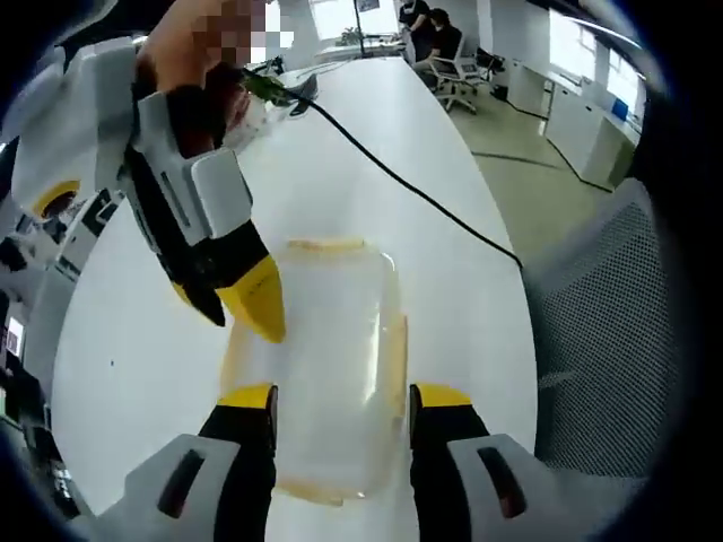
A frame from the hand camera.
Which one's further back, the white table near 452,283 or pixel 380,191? Pixel 380,191.
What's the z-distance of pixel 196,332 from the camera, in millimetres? Approx. 246 millimetres.
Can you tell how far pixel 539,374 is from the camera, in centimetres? Approx. 17.0 centimetres.
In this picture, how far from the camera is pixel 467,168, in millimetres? Approx. 320 millimetres.
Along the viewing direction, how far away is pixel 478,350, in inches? Approx. 7.4 inches.
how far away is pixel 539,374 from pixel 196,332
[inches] Approx. 15.4 inches.
